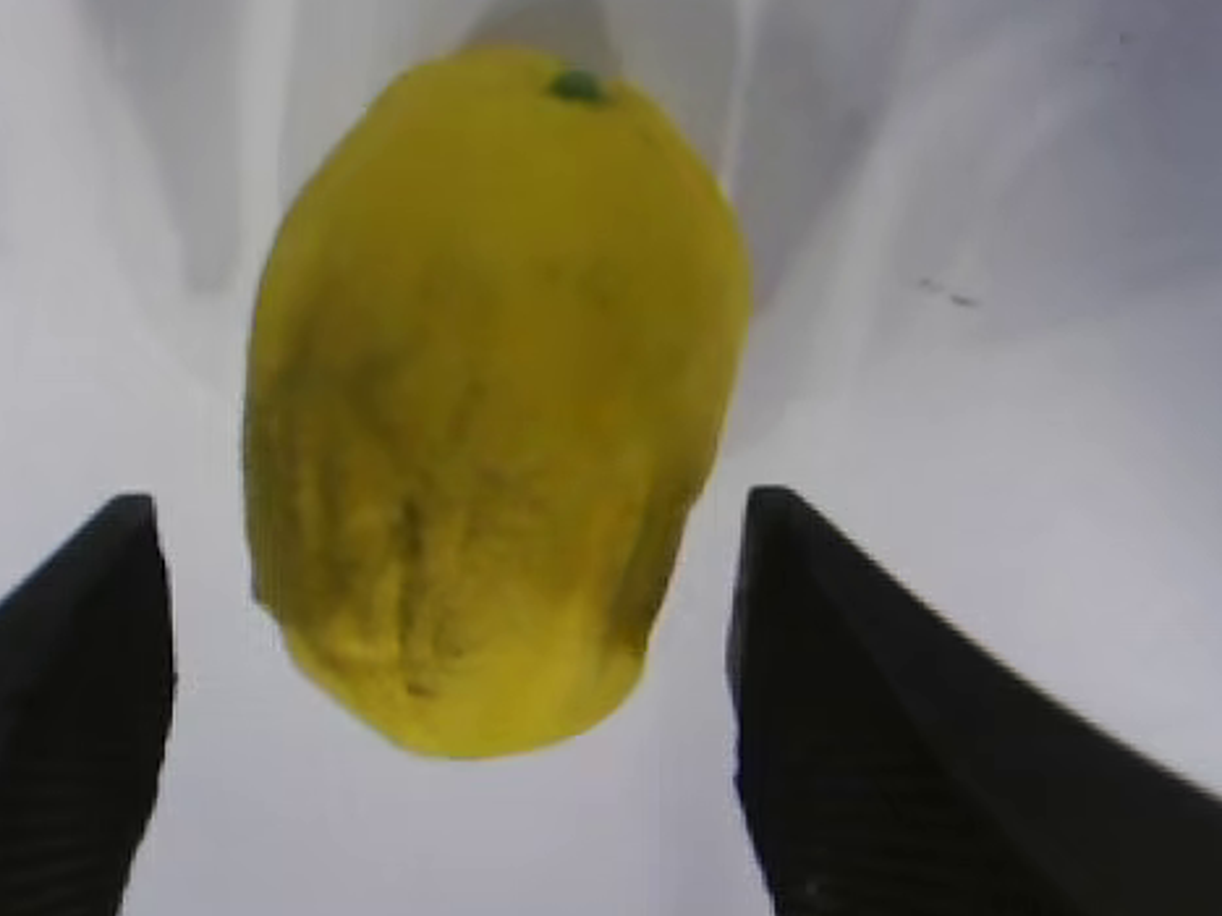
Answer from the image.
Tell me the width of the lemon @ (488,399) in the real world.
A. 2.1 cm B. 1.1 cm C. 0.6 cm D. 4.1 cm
D. 4.1 cm
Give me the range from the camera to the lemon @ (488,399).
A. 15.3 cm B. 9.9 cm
B. 9.9 cm
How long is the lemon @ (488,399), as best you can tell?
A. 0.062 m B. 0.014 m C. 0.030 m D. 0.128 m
A. 0.062 m
